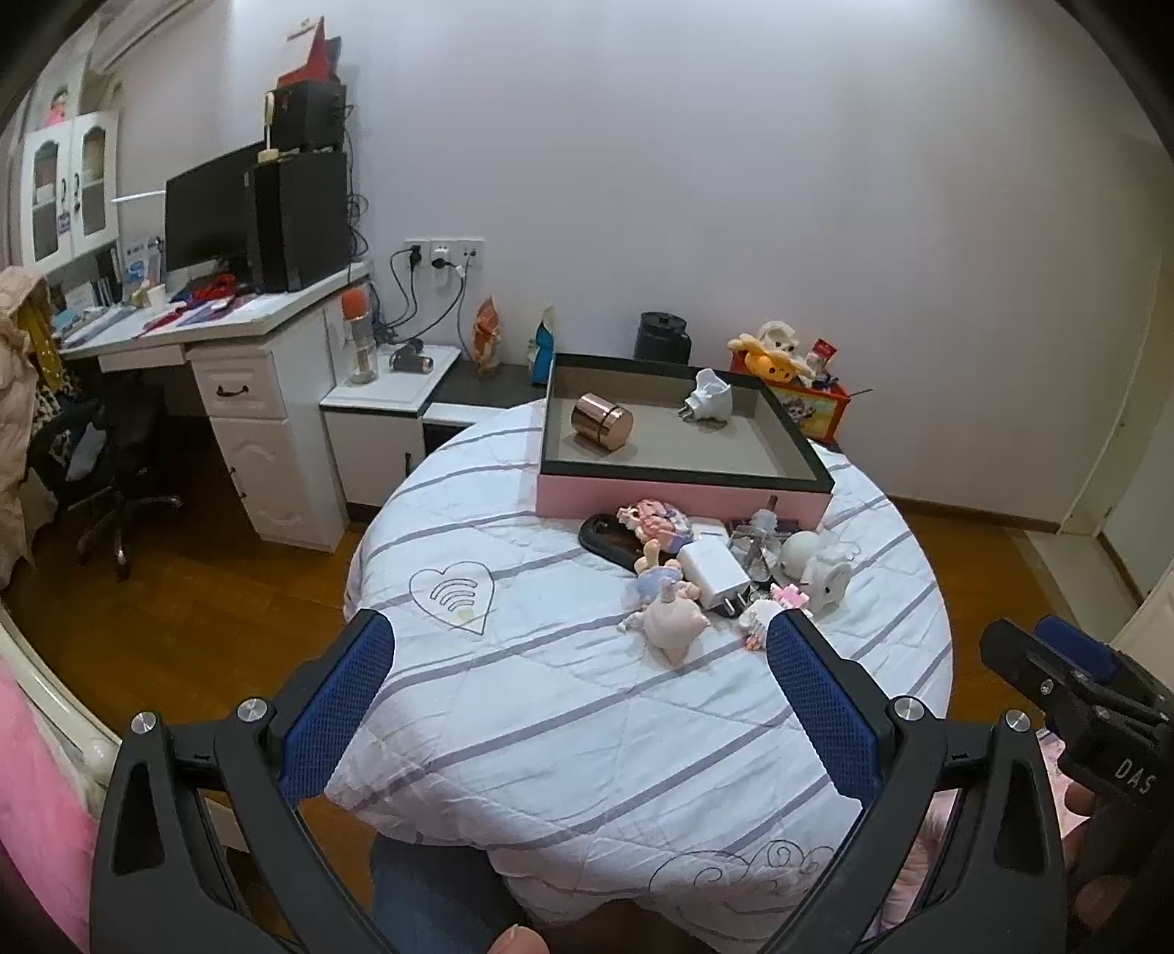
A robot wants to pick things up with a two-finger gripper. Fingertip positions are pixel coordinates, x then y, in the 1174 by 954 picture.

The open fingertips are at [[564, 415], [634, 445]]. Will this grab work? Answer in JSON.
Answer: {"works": true}

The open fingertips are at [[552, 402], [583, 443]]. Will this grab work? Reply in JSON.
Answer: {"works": false, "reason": "slips"}

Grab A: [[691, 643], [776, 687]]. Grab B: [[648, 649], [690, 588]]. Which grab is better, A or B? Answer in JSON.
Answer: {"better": "B", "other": "finger_hits_object"}

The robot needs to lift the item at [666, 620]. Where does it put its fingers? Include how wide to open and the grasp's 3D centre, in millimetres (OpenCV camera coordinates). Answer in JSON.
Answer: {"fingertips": [[630, 626], [711, 610]], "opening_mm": 63, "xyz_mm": [67, 94, 301]}

